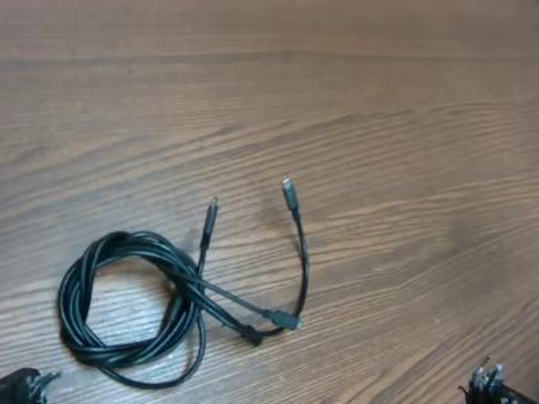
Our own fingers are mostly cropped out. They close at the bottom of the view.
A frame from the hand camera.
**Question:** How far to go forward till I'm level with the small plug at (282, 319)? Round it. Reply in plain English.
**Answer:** 22 cm or so.

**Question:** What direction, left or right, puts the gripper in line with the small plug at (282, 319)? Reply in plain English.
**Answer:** My answer: right.

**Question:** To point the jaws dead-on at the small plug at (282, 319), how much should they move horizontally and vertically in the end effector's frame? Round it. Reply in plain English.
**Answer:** Move 2 cm to the right and 14 cm down.

